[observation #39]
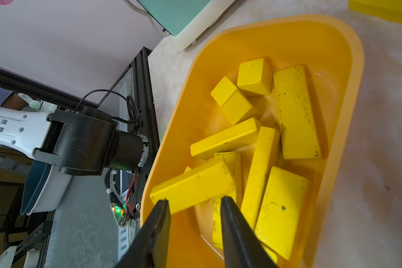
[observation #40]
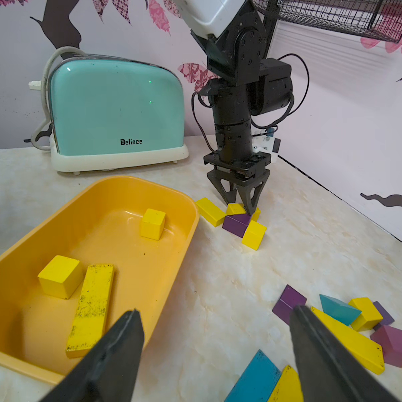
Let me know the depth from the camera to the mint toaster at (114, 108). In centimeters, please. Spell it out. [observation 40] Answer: Forty-one centimetres.
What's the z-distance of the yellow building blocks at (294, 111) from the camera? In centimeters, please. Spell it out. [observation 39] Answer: Seventeen centimetres.
